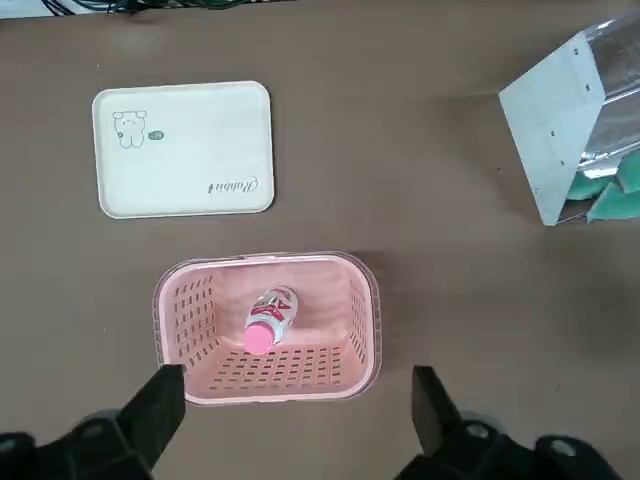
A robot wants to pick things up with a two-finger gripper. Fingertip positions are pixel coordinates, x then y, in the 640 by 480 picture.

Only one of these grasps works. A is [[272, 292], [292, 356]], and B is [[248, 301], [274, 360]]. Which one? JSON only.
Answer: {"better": "B", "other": "slips"}

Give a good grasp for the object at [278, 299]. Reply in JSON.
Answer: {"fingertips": [[257, 297], [277, 361]]}

